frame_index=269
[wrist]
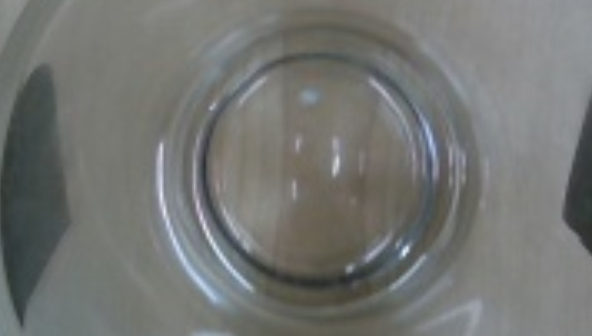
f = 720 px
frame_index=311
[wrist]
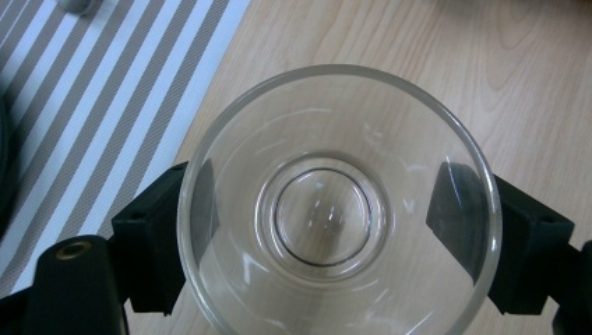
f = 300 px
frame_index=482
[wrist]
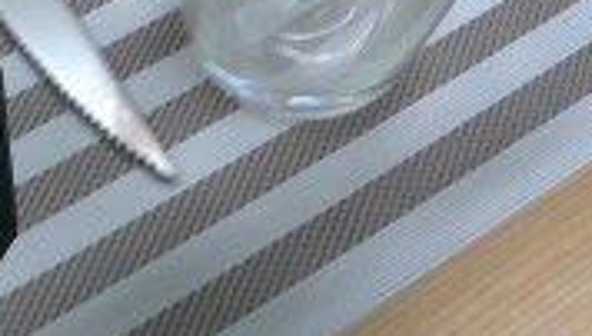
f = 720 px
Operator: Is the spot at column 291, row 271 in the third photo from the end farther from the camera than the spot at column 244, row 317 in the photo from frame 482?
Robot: no
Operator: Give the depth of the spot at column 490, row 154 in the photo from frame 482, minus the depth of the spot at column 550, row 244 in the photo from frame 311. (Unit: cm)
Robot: 12.5
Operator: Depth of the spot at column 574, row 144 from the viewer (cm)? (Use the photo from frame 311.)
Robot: 17.5
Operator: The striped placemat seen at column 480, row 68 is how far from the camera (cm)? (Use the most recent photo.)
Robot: 19.6
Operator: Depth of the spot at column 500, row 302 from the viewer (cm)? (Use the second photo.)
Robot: 7.3
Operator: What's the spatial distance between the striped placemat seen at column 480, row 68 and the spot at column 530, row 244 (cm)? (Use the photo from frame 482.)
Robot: 4.7
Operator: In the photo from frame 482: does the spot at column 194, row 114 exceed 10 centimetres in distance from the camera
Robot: yes
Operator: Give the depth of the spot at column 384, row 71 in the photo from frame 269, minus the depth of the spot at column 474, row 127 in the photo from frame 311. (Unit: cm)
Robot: -5.0
